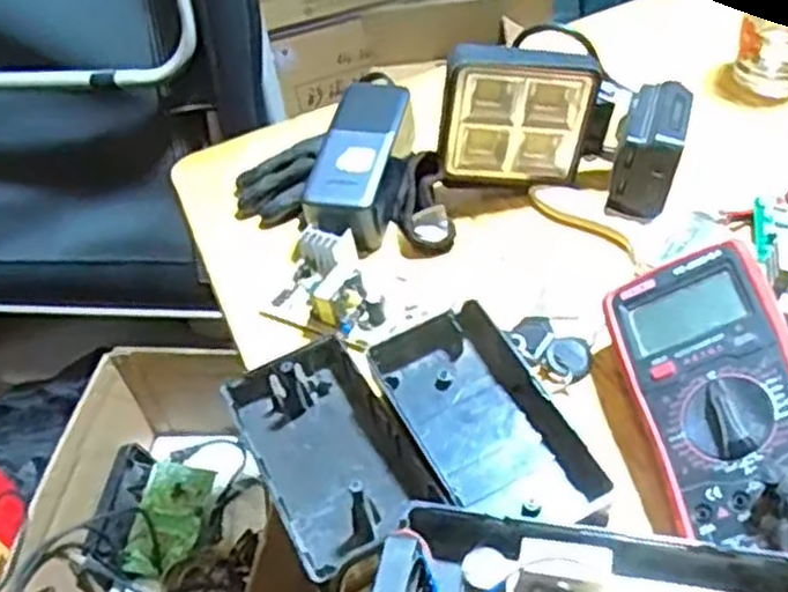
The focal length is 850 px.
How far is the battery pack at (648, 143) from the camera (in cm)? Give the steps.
Edges: (669, 80), (641, 223)
Real size ~ 10.4 cm
Size in pixels = sqrt((669 - 641)**2 + (223 - 80)**2) = 146 px
Depth = focal length * real size / size in pixels = 850 * 10.4 / 146 = 60.5 cm
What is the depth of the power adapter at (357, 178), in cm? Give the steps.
Edges: (393, 84), (336, 235)
Real size ~ 12.2 cm
Size in pixels = sqrt((393 - 336)**2 + (235 - 84)**2) = 161 px
Depth = focal length * real size / size in pixels = 850 * 12.2 / 161 = 64.4 cm
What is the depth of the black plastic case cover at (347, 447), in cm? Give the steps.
Edges: (282, 356), (379, 548)
Real size ~ 12.4 cm
Size in pixels = sqrt((379 - 282)**2 + (548 - 356)**2) = 215 px
Depth = focal length * real size / size in pixels = 850 * 12.4 / 215 = 49.0 cm
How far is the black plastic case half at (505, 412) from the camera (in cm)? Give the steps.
Edges: (445, 312), (600, 526)
Real size ~ 15.2 cm
Size in pixels = sqrt((600 - 445)**2 + (526 - 312)**2) = 264 px
Depth = focal length * real size / size in pixels = 850 * 15.2 / 264 = 48.9 cm
